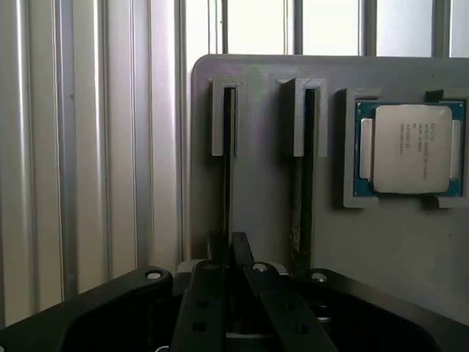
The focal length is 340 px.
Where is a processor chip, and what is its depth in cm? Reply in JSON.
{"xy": [412, 133], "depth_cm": 15.9}
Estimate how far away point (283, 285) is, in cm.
9.7
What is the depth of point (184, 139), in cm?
18.1
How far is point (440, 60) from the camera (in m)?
0.17
